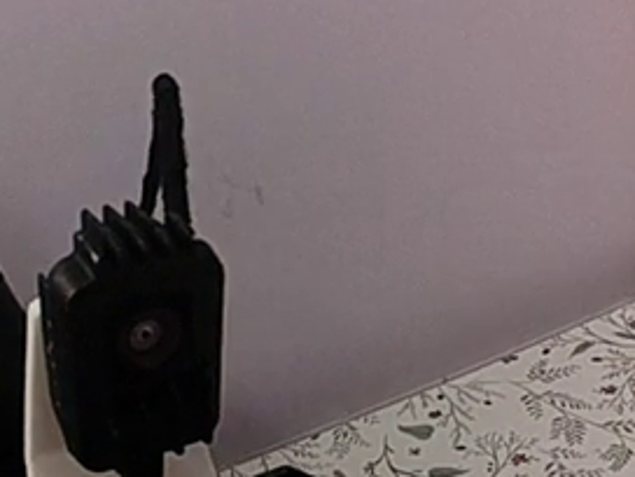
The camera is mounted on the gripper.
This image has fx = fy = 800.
How far is the spot at x=479, y=122 from where the picture was taken? Answer in centimetres. Format: JSON -> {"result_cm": 71.0}
What depth would a depth sensor at the camera report for the spot at x=559, y=40? Answer in centimetres. Format: JSON -> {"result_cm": 71.1}
The spot at x=587, y=216 is how far from the camera? Answer in centimetres. Format: JSON -> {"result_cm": 78.7}
What depth does the camera see the spot at x=73, y=31 at? Answer in centimetres. Format: JSON -> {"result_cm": 56.9}
between the spot at x=299, y=192 and the spot at x=171, y=307 which is further from camera
Format: JSON -> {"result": "spot at x=299, y=192"}
Guess how far the spot at x=617, y=104 is from the lens. Answer in centimetres. Format: JSON -> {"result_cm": 75.6}
how far is it the spot at x=559, y=40 to the spot at x=299, y=192
Answer in centimetres. Format: JSON -> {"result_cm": 28.4}
If you stretched a string from the spot at x=587, y=216 straight to the spot at x=73, y=31, how long would it be? Answer in centimetres. Format: JSON -> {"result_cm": 52.5}
